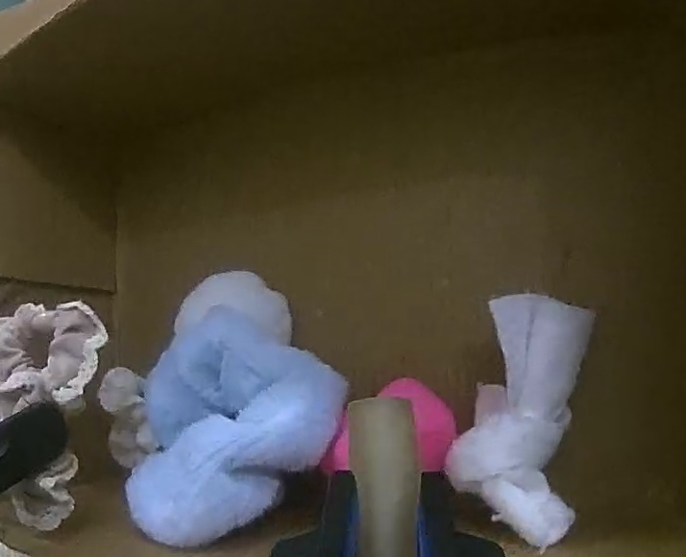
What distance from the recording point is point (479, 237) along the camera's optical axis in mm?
203

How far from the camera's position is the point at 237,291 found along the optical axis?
219 mm

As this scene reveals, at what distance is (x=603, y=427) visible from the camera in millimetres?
169

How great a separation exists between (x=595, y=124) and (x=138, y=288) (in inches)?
8.54

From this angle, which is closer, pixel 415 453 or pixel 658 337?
pixel 415 453

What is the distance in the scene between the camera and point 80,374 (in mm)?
168

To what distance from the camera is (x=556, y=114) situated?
196 millimetres

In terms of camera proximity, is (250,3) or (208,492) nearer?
(208,492)

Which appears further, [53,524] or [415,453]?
[53,524]

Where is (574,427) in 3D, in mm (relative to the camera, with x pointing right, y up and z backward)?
(73, -47, -173)

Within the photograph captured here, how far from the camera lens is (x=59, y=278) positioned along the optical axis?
259 mm

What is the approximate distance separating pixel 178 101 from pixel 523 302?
6.96 inches

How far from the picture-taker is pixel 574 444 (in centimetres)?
17.2

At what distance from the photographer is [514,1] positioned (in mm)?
180

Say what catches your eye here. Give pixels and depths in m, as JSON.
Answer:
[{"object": "knotted white cloth", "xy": [524, 435], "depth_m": 0.165}, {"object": "light blue fluffy cloth", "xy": [228, 435], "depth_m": 0.167}, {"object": "beige soft strip", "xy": [382, 481], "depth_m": 0.113}]

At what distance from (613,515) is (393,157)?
0.493 ft

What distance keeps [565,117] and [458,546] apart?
159 millimetres

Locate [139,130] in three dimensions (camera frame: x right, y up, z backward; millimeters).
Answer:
(-102, 76, -280)
